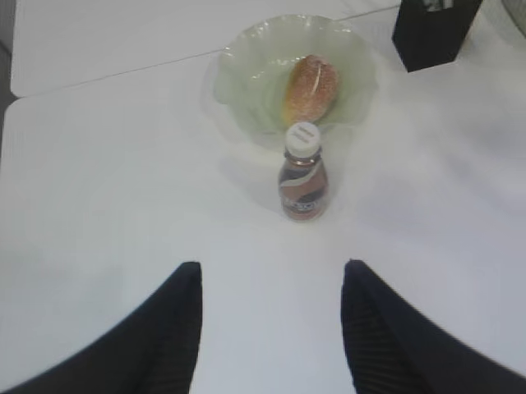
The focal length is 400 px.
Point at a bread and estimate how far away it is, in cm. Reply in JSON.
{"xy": [310, 85], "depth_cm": 52.4}
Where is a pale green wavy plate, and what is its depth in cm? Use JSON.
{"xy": [247, 61], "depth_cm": 59.6}
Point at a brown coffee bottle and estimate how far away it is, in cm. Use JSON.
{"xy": [305, 174], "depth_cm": 40.5}
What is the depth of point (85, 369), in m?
0.067
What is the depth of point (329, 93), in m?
0.536
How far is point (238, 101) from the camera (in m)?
0.569
